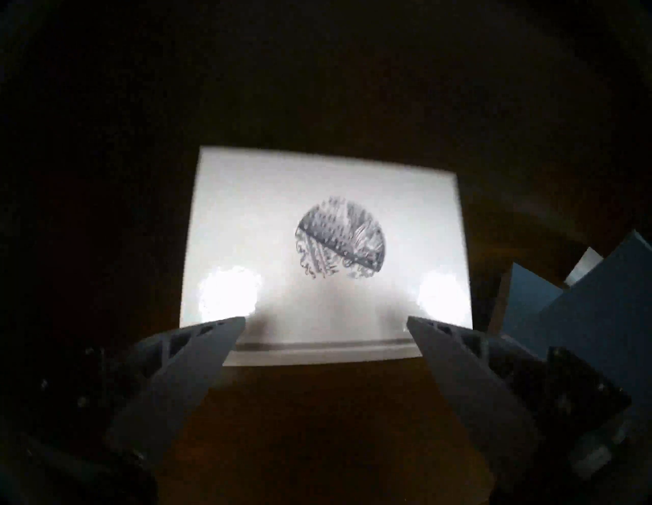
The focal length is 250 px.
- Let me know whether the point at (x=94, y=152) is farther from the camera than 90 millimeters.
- Yes.
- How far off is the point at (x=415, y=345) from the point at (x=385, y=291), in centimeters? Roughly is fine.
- They're about 5 centimeters apart.
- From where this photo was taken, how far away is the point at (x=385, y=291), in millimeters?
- The camera is 193 millimeters from the point at (x=385, y=291).
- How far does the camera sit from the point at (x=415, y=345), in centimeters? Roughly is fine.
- 19 centimeters or so.
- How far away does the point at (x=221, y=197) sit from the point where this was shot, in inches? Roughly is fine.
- About 8 inches.
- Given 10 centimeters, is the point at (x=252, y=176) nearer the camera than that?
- No.
